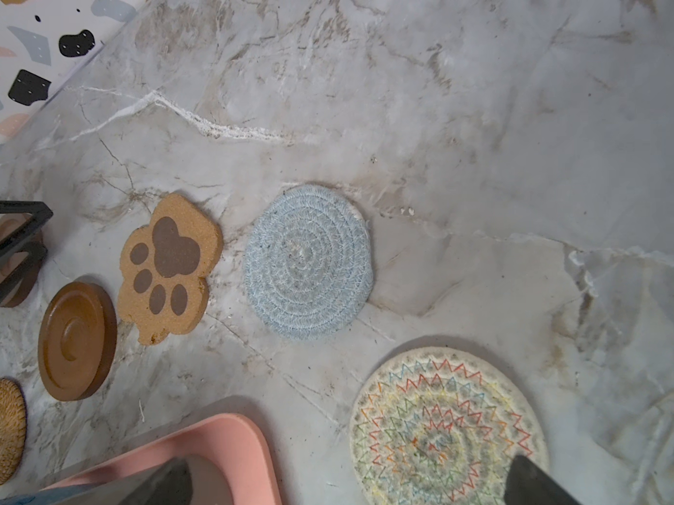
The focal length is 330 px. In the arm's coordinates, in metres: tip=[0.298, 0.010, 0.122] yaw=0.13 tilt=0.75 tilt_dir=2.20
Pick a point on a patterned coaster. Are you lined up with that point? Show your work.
Patterned coaster: pixel (444, 420)
Spot straight below the gripper: (423, 414)
Error right in the picture: about 0.012 m
Error up in the picture: about -0.002 m
Picture right, in the arm's axes = (cos(yaw), sin(yaw)) = (cos(0.13), sin(0.13)) = (0.992, 0.130)
Picture up, in the arm's axes = (-sin(yaw), cos(yaw)) = (-0.130, 0.992)
Move = error right * picture right + error up * picture up = 0.012 * (0.992, 0.130) + (-0.002) * (-0.130, 0.992) = (0.012, 0.000) m
Goal = tip + move = (0.298, 0.010) + (0.012, 0.000) = (0.310, 0.010) m
Length of the move = sqrt(0.012^2 + 0.000^2) = 0.012 m
Lined up (within 0.02 m)? 0.012 < 0.02, so yes
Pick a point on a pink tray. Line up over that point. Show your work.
Pink tray: pixel (227, 439)
Spot straight below the gripper: (423, 414)
Error right in the picture: about -0.144 m
Error up in the picture: about -0.027 m
Picture right, in the arm's axes = (cos(yaw), sin(yaw)) = (cos(0.13), sin(0.13)) = (0.992, 0.130)
Picture up, in the arm's axes = (-sin(yaw), cos(yaw)) = (-0.130, 0.992)
Move = error right * picture right + error up * picture up = -0.144 * (0.992, 0.130) + (-0.027) * (-0.130, 0.992) = (-0.139, -0.046) m
Goal = tip + move = (0.298, 0.010) + (-0.139, -0.046) = (0.159, -0.036) m
Length of the move = sqrt((-0.139)^2 + (-0.046)^2) = 0.146 m
Lined up before the move (within 0.02 m)? 0.146 >= 0.02, so no
